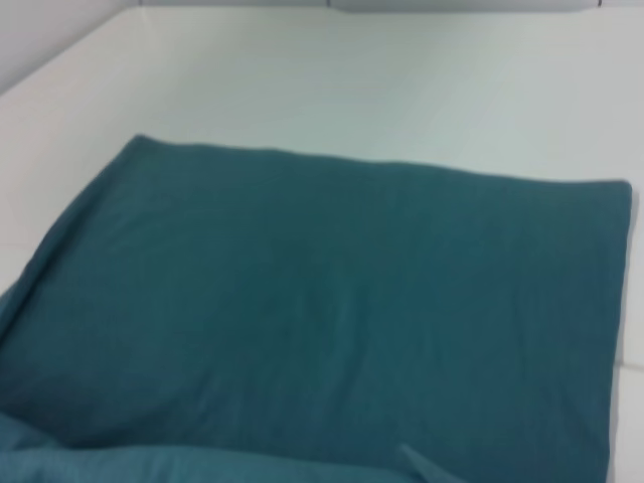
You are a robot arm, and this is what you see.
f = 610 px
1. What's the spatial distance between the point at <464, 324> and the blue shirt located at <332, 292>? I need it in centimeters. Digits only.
10.7
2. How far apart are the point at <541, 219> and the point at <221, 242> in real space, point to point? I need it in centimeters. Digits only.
28.0
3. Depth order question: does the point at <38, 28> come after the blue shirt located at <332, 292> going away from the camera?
Yes
